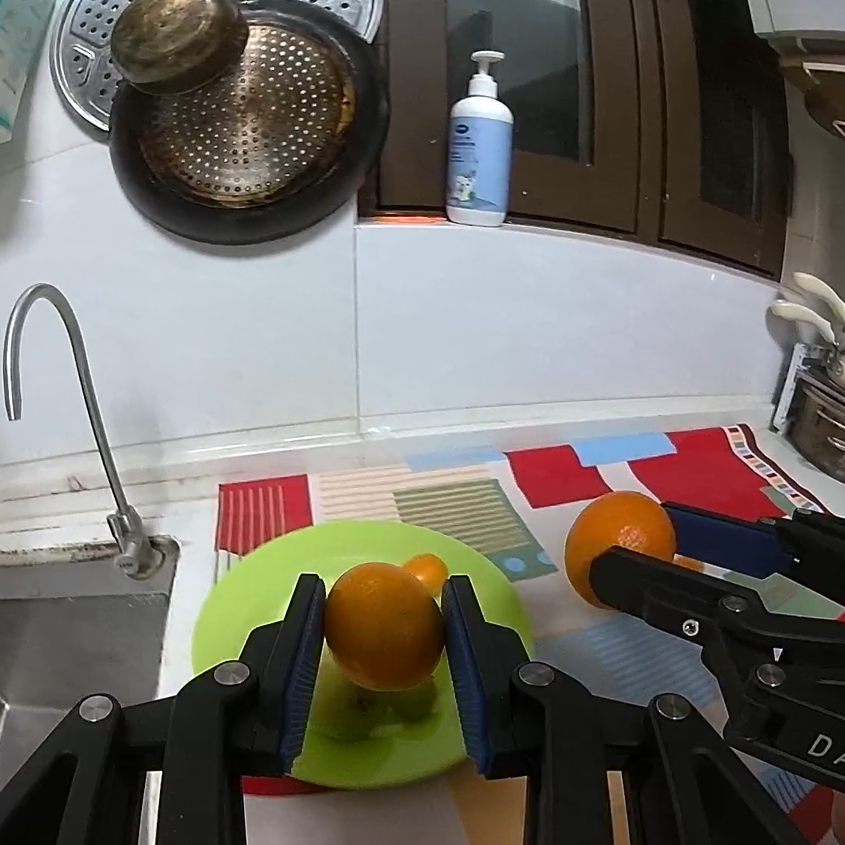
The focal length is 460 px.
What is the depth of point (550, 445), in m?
0.502
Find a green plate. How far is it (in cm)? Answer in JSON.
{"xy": [252, 596], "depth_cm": 31.5}
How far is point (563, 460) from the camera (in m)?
0.480
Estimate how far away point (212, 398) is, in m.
0.416
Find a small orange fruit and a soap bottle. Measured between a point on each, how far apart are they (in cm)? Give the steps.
Small orange fruit: at (381, 623), depth: about 10.6 cm
Soap bottle: at (478, 158), depth: about 35.1 cm
Gap across the image: about 33.7 cm
Depth gap = 35.1 - 10.6 = 24.5 cm
Distance = sqrt(gap across the image^2 + depth gap^2) = sqrt(33.7^2 + 24.5^2) = 41.7 cm
